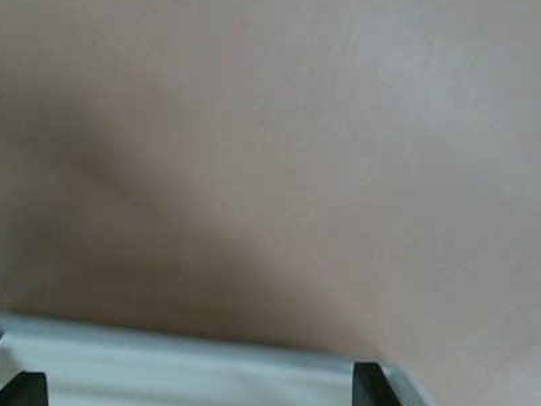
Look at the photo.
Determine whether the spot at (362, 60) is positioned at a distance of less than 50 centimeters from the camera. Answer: yes
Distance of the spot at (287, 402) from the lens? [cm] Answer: ~33.1 centimeters
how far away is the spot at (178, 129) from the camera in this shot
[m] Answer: ~0.300 meters
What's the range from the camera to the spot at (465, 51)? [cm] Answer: ~30.4 centimeters
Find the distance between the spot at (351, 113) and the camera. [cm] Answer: ~30.8 centimeters
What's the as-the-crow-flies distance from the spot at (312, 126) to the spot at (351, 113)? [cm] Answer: ~2.4 centimeters
